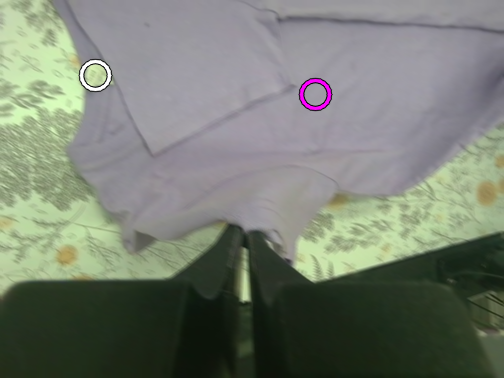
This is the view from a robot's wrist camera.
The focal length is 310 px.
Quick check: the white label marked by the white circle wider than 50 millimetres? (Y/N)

N.

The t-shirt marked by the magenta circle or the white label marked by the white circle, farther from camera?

The t-shirt.

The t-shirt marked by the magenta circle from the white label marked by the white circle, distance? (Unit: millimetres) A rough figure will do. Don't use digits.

Two hundred fifty-four millimetres.

